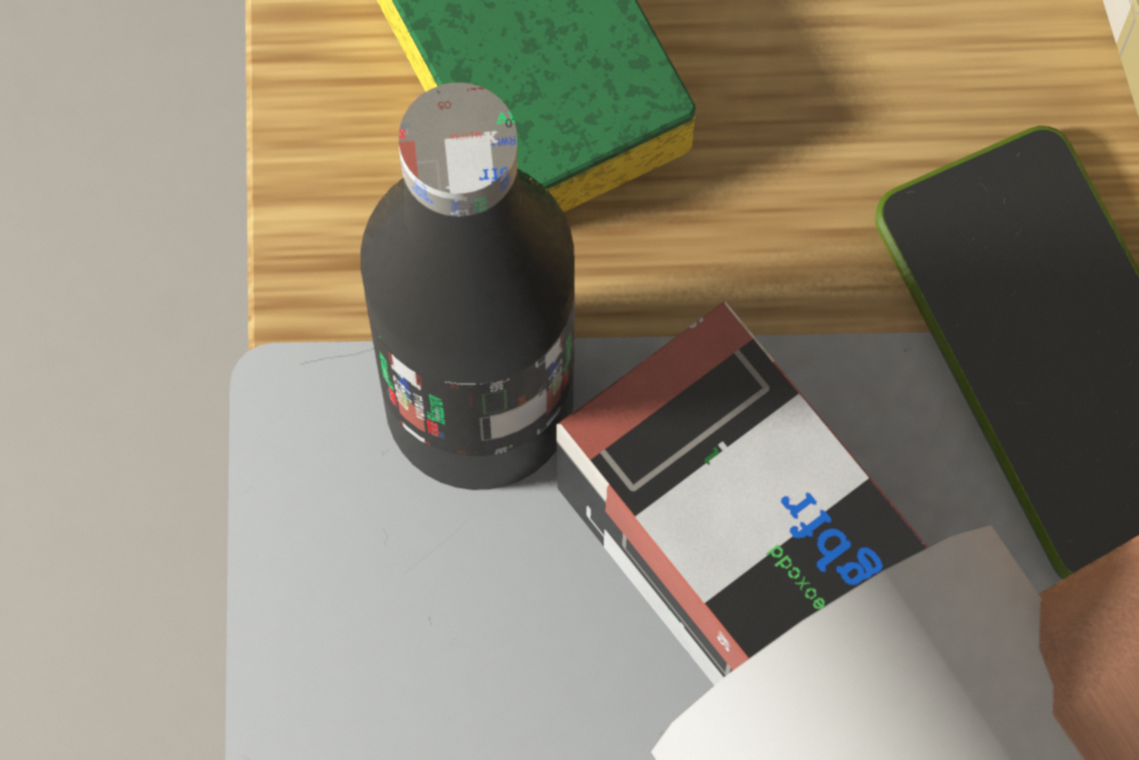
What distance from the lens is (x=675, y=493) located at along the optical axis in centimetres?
100.6

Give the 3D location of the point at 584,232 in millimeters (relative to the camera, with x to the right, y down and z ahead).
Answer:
(5, -47, 1107)

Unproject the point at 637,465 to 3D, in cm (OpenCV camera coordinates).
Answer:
(2.0, 2.5, 100.8)

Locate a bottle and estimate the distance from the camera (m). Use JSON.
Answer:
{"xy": [470, 296], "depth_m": 0.927}

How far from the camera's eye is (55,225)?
2.031m

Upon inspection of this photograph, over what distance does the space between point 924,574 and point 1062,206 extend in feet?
1.436

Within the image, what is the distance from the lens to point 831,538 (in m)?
1.002

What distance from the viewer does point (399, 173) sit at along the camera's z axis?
1113mm

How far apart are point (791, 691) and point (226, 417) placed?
4.406 feet

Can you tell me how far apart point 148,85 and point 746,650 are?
1136 mm

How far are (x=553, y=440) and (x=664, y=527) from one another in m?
0.078

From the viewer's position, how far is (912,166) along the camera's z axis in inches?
43.87

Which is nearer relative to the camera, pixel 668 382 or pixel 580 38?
pixel 668 382

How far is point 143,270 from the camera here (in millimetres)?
2023

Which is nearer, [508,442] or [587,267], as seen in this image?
[508,442]

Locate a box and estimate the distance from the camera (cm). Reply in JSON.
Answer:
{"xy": [725, 494], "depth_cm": 100.5}

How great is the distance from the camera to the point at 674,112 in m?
1.082

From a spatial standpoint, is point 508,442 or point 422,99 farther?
point 508,442

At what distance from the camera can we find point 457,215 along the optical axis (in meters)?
0.881
